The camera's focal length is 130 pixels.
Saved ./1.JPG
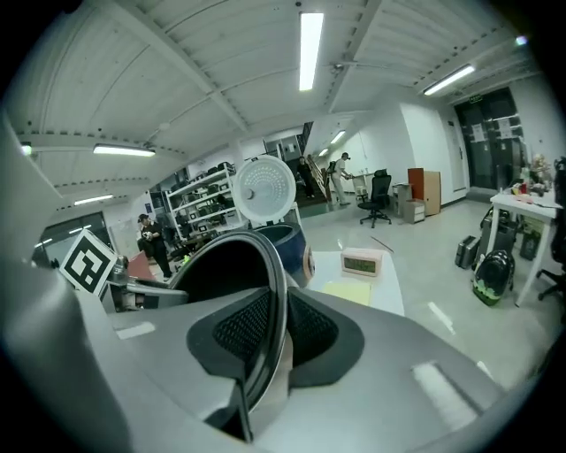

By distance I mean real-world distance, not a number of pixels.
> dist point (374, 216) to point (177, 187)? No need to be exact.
As the crow flies, point (374, 216) to point (177, 187) is 16 feet.
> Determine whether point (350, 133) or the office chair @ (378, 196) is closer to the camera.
Of the two, point (350, 133) and the office chair @ (378, 196), the one nearest the camera is the office chair @ (378, 196).
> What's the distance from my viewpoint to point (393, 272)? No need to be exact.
Seen from the camera, point (393, 272) lies at a depth of 1 foot.
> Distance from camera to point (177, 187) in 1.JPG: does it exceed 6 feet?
yes
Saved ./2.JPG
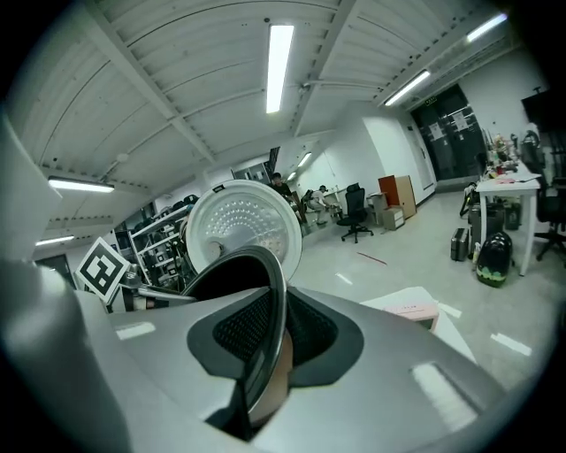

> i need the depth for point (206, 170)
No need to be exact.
Along the camera's viewing axis, point (206, 170) is 9 feet out.
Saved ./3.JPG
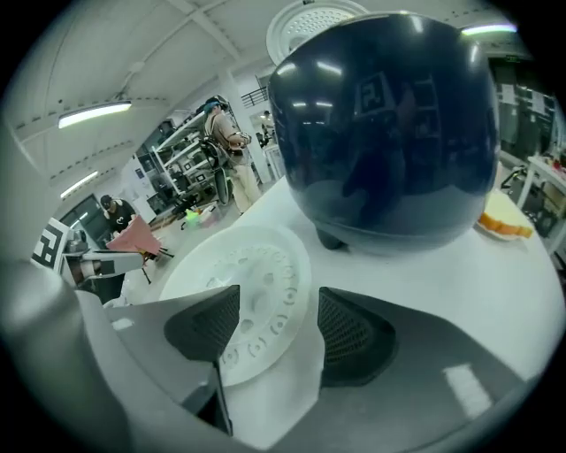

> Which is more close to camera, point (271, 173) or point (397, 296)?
Out of point (271, 173) and point (397, 296), closest to the camera is point (397, 296).
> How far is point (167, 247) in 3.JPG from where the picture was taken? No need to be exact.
The depth of point (167, 247) in 3.JPG is 7 feet.
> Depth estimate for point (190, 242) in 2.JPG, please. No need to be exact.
The estimated depth of point (190, 242) in 2.JPG from the camera is 1 foot.
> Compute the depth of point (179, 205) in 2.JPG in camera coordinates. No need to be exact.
In camera coordinates, point (179, 205) in 2.JPG has a depth of 8 feet.
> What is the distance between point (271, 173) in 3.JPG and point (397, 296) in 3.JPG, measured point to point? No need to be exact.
Taking depth into account, point (271, 173) in 3.JPG and point (397, 296) in 3.JPG are 11 feet apart.
